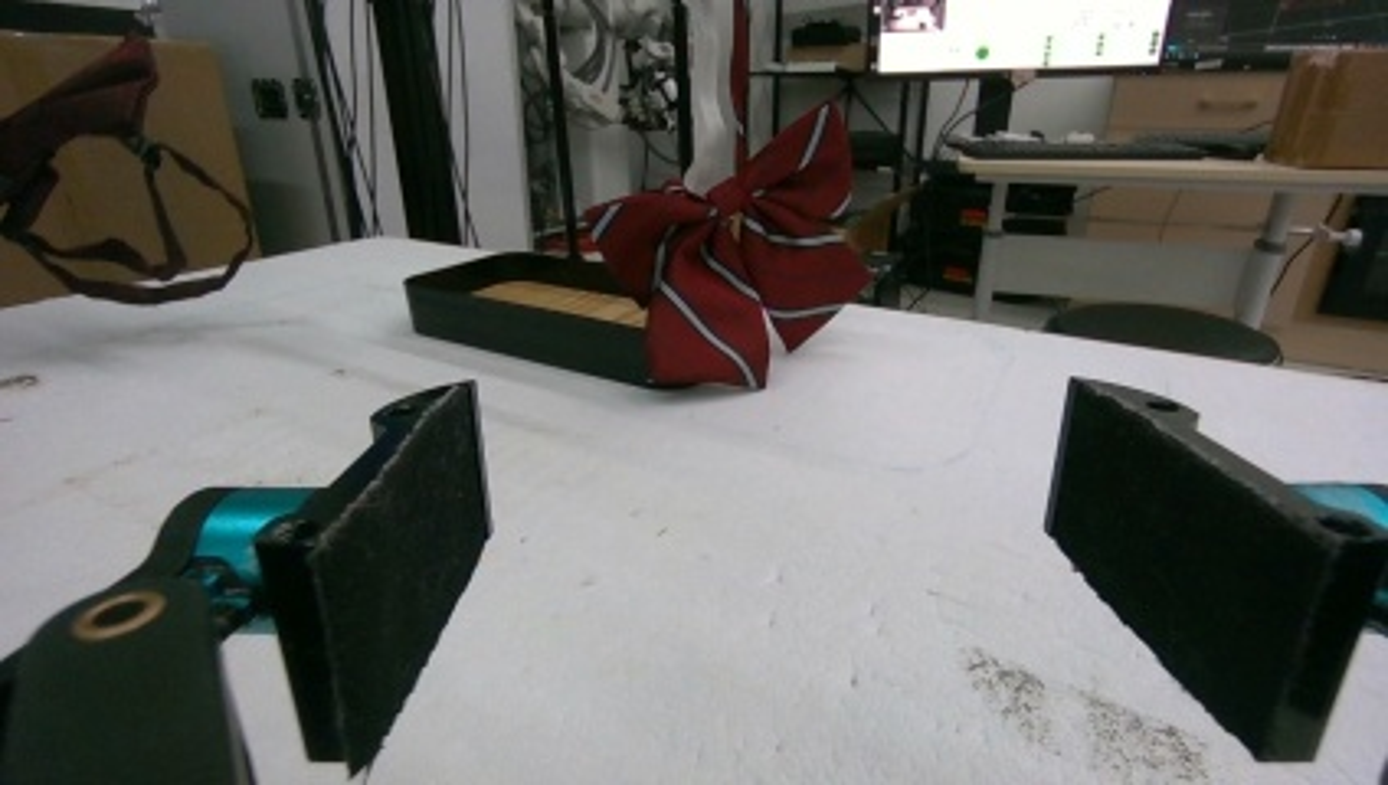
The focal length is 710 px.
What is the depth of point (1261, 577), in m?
0.067
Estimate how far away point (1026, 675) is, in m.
0.175
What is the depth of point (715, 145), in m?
0.334
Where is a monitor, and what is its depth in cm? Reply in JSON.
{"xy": [947, 37], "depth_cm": 154.2}
